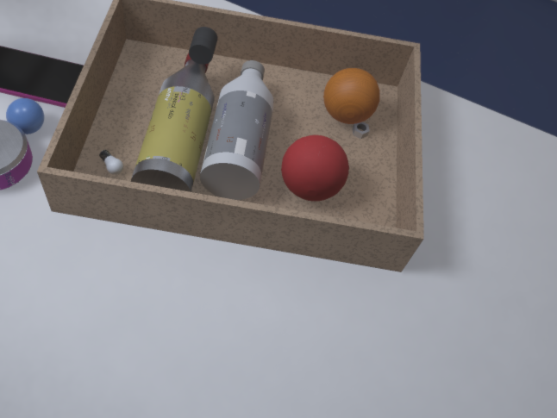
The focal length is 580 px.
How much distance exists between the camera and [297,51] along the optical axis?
78.8 centimetres

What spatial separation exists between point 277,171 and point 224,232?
0.395ft

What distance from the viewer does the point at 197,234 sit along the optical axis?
646mm

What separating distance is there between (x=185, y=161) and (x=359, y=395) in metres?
0.30

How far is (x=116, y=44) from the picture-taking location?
0.76 meters

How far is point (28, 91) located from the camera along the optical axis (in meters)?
0.72

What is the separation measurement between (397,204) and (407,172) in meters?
0.04

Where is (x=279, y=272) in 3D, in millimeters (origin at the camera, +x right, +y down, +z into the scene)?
(1, 70, 639)

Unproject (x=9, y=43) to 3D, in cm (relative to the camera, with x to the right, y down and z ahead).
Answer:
(-36.4, -22.5, 77.6)

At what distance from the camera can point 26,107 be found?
2.187ft

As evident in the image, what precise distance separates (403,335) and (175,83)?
38.6 cm

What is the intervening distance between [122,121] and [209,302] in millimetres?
267

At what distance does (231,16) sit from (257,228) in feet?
1.00

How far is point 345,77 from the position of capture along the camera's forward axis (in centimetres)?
71.7

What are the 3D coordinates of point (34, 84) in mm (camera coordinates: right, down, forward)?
(-311, -160, 731)

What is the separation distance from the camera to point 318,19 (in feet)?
6.29

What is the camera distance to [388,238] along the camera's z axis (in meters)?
0.60

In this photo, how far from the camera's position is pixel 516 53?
194.5cm
